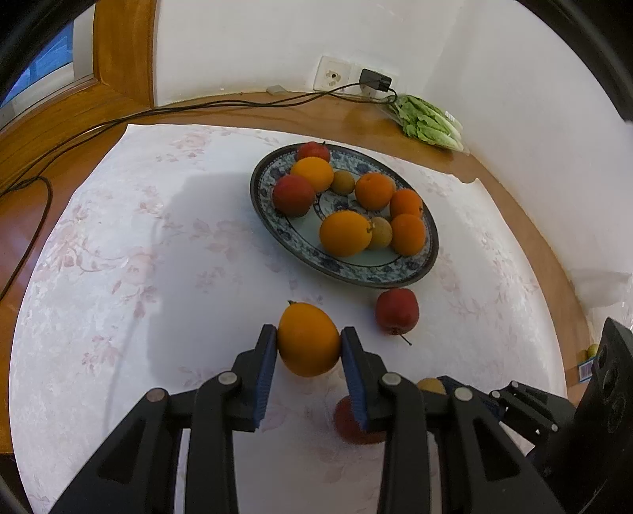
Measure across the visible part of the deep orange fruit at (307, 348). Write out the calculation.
Actual size ≈ 3.6 cm
Endpoints: (304, 377), (313, 305)
Size in pixels = √((313 − 304)² + (377 − 305)²) = 73 px
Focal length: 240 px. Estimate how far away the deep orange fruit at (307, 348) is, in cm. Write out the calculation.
Depth = focal length × actual size / size in pixels = 240 × 3.6 / 73 = 11.8 cm
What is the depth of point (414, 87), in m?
0.52
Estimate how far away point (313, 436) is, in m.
0.11
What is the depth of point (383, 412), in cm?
6.6
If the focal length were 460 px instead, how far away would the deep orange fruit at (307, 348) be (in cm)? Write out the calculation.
Depth = focal length × actual size / size in pixels = 460 × 3.6 / 73 = 22.7 cm
